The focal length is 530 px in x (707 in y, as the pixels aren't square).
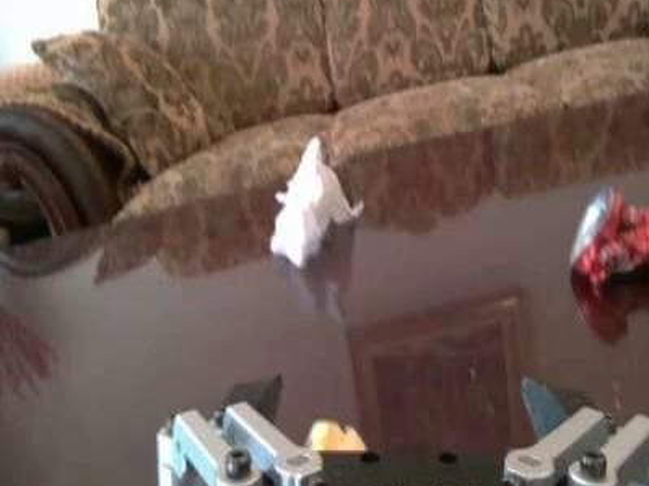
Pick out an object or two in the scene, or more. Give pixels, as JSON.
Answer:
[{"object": "yellow scrap", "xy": [332, 434]}]

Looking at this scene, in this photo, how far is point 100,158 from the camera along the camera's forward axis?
130.1 cm

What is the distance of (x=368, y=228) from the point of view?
22.65 inches

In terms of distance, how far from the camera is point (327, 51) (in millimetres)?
1696

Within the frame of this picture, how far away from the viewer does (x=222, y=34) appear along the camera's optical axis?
5.596 feet

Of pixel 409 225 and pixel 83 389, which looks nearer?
pixel 83 389

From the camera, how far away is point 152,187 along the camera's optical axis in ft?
4.182

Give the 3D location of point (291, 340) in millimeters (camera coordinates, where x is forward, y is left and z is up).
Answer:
(402, 23, -54)

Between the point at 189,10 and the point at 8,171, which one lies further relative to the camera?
the point at 189,10

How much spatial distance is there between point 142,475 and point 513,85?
1184 millimetres

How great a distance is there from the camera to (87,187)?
1282 mm

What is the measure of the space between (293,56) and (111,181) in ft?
2.152

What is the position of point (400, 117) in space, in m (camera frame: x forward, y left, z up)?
(1.238, -0.185, 0.224)

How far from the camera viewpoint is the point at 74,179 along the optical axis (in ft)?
4.182

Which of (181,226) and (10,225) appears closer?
(181,226)

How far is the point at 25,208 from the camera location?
1304 millimetres

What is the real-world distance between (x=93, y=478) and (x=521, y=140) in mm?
626

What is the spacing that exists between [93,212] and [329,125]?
61.5 cm
